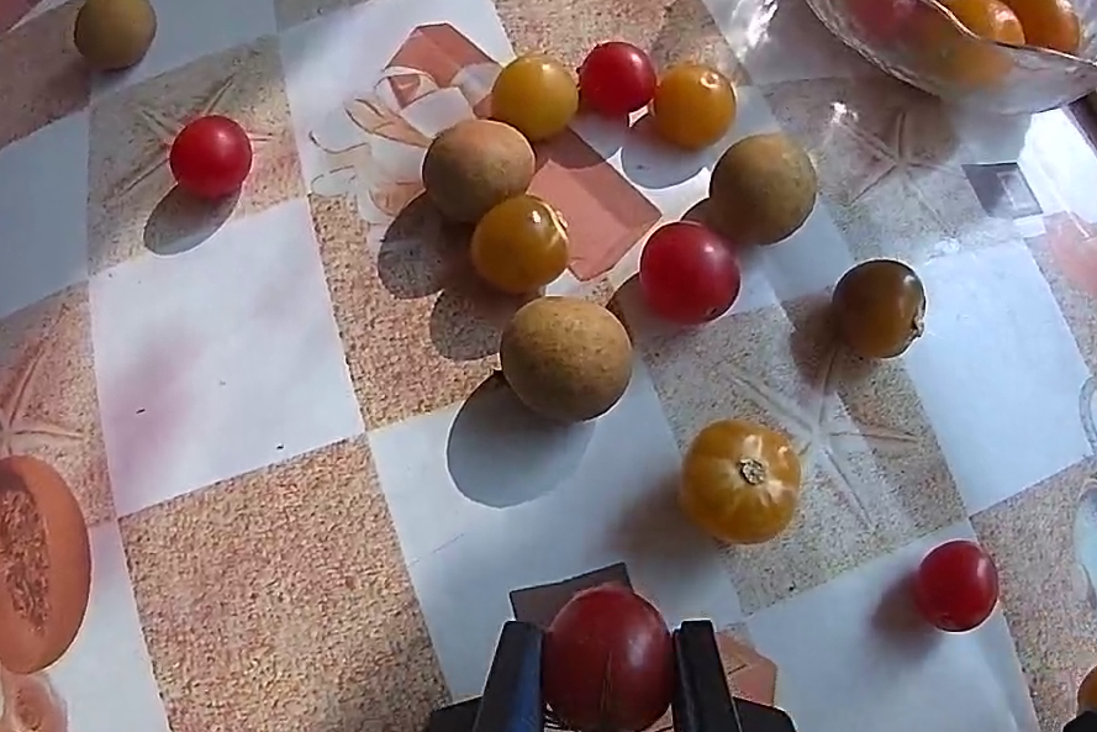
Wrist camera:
Q1. Can I get the width of the tan round fruit seen at (x=564, y=354) in mm?
A1. 26 millimetres

Q2. Hey, how wide's the red tomato seen at (x=687, y=264) in mm?
A2. 22 millimetres

Q3. how far the tan round fruit seen at (x=564, y=354) from the red tomato seen at (x=687, y=264)
Answer in mm.
A3. 36 millimetres

Q4. Compute the depth of the tan round fruit seen at (x=564, y=354) in camera coordinates. Answer in mm.
A4. 147 millimetres

